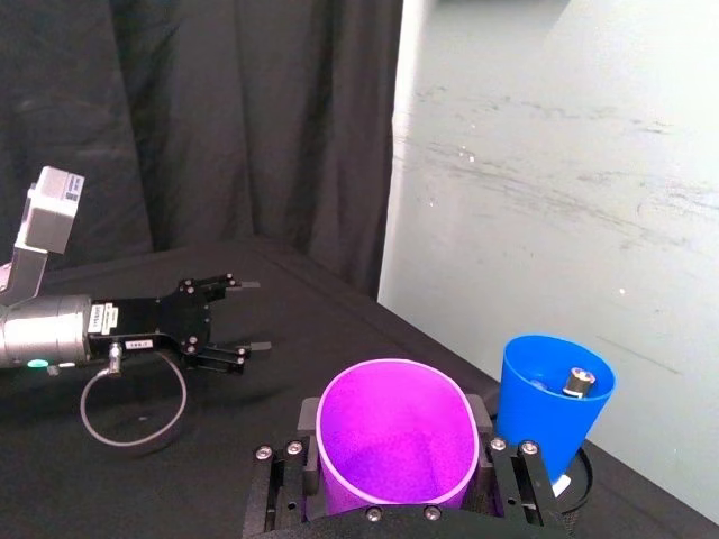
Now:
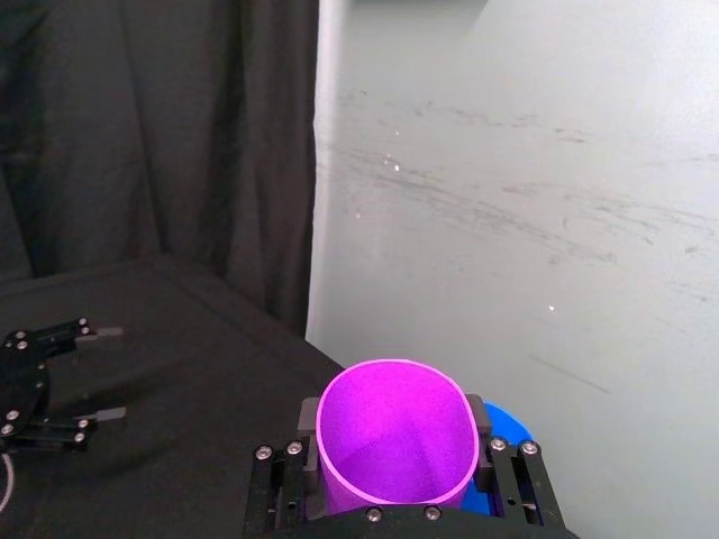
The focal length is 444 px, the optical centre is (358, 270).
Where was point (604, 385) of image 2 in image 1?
[674, 366]
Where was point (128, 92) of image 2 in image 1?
[236, 91]
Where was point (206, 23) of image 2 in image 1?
[304, 28]
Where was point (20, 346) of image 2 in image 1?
[189, 291]
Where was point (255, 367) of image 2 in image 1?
[350, 331]
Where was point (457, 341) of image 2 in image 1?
[525, 323]
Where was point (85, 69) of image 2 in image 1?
[204, 71]
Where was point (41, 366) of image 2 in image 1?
[206, 307]
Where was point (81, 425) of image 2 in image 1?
[240, 352]
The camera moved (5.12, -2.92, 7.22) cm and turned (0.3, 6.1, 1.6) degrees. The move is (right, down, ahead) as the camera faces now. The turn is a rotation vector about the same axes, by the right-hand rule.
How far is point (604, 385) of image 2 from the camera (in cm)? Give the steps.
Same point in image 1: (674, 366)
Lens distortion: small
With the camera's turn undone = (674, 366) rotated by (-0.3, -6.1, -1.6) degrees = (610, 354)
Shift in y = 354 - 385 = -31 px
Pixels from centre = 354 - 270 = 84 px
Depth = (focal length · move down - pixels from centre · move ahead) / shift = (444 · (-2.92) - 84 · 7.22) / (-31) = (-1296.48 - 606.48) / (-31) = -1902.96 / (-31) = 61.4 cm
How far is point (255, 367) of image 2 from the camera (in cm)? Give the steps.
Same point in image 1: (350, 331)
Lens distortion: small
With the camera's turn undone = (350, 331) rotated by (-0.3, -6.1, -1.6) degrees = (304, 335)
Shift in x = 304 - 255 = 49 px
Pixels from centre = 304 - 358 = -54 px
Depth = (focal length · move right - pixels from centre · move ahead) / shift = (444 · 5.12 - (-54) · 7.22) / 49 = (2273.28 - (-389.88)) / 49 = 2663.16 / 49 = 54.4 cm
